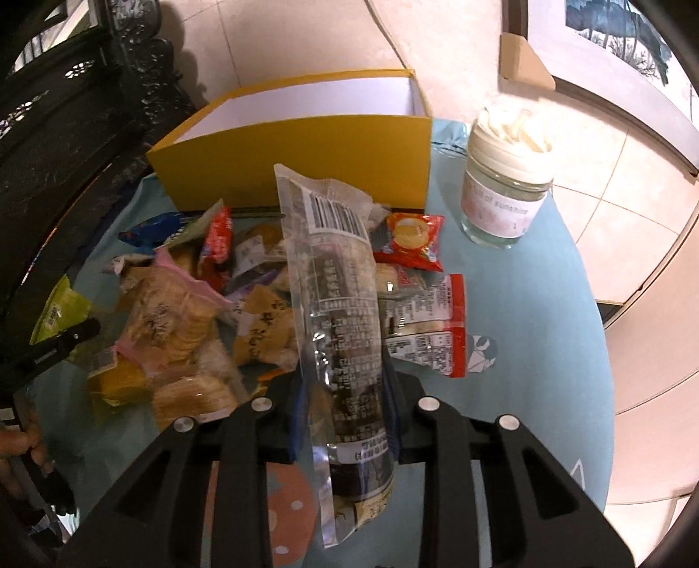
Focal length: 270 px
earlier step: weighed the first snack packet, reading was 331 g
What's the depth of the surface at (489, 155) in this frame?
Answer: Approximately 6.4 inches
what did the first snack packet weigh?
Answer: 331 g
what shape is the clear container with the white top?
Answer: roughly cylindrical
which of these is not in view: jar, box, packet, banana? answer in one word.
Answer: banana
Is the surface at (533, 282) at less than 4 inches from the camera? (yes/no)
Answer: No
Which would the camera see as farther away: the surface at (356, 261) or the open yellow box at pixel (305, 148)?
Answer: The open yellow box at pixel (305, 148)
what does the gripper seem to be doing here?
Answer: it seems to be picking up packaged snacks, maybe to put them in the box.
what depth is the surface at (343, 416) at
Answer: Approximately 3.5 inches
